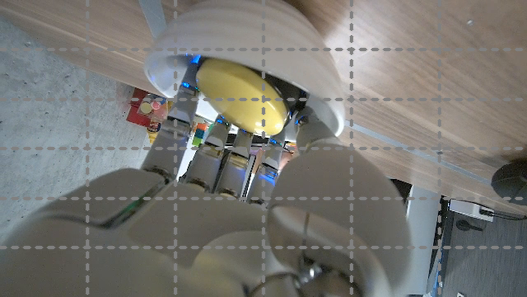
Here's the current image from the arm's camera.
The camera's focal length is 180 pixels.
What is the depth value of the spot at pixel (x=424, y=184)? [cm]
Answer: roughly 61.4 centimetres
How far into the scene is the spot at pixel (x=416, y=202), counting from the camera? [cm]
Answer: roughly 171.8 centimetres
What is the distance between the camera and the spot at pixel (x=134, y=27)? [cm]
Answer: roughly 18.8 centimetres
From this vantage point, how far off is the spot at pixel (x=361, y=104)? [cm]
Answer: roughly 21.4 centimetres
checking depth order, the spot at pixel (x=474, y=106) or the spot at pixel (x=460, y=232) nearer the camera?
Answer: the spot at pixel (x=474, y=106)
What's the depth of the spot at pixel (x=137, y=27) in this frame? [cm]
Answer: roughly 18.7 centimetres
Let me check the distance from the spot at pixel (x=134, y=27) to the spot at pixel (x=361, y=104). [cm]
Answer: roughly 25.8 centimetres
